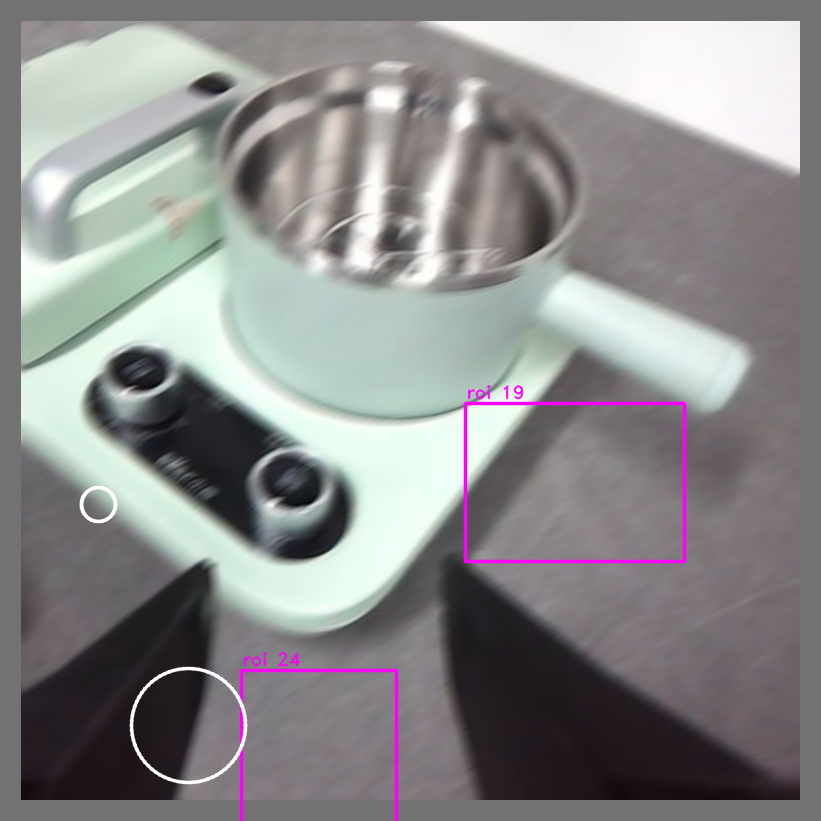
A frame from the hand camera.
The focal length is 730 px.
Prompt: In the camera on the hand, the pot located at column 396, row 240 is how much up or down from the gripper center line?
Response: 18mm up

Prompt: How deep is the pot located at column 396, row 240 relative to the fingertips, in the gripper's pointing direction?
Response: 266mm

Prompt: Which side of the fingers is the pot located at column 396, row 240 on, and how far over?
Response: 35mm right

